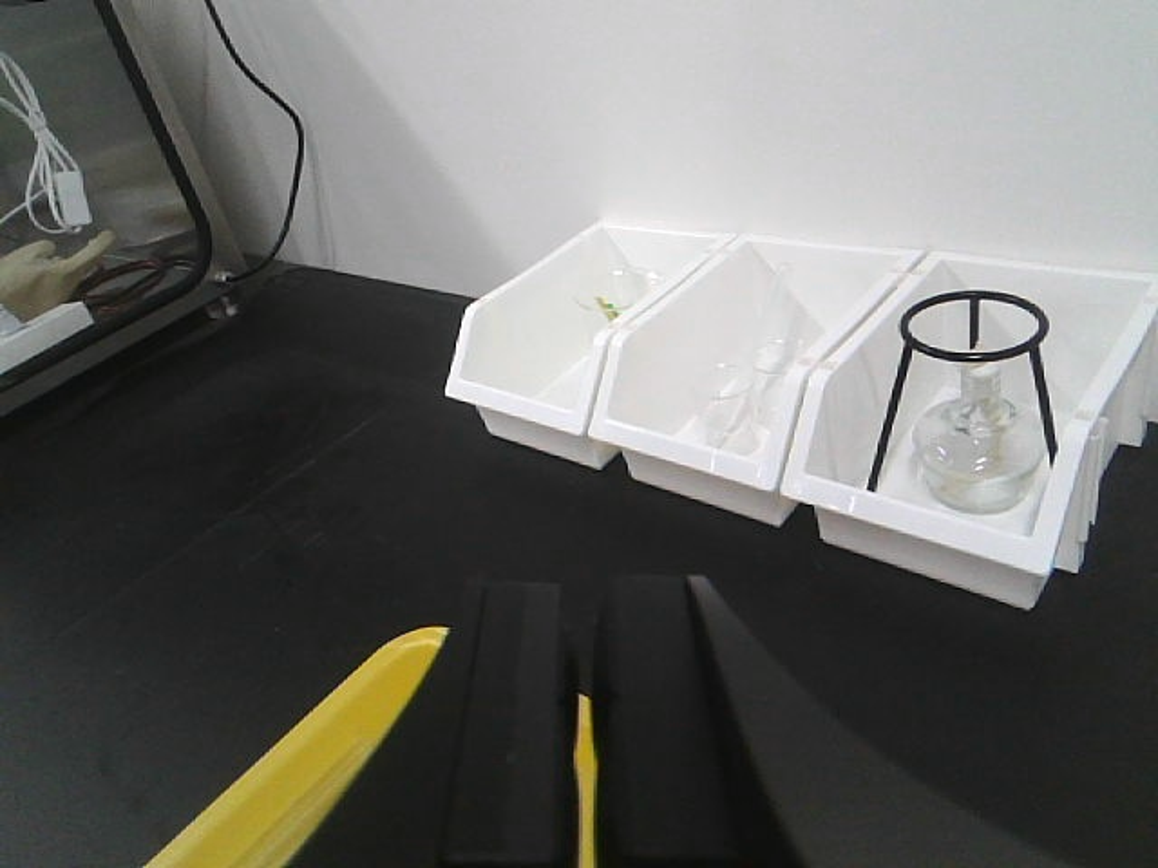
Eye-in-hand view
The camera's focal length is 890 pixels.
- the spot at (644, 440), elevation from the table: 0.062 meters
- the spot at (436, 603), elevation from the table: 0.000 meters
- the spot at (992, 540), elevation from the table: 0.064 meters
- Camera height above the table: 0.421 meters
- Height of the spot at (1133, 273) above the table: 0.111 meters
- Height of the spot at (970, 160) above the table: 0.182 meters
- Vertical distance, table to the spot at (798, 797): 0.354 meters
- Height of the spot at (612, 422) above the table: 0.066 meters
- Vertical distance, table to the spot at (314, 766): 0.018 meters
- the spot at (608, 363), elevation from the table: 0.097 meters
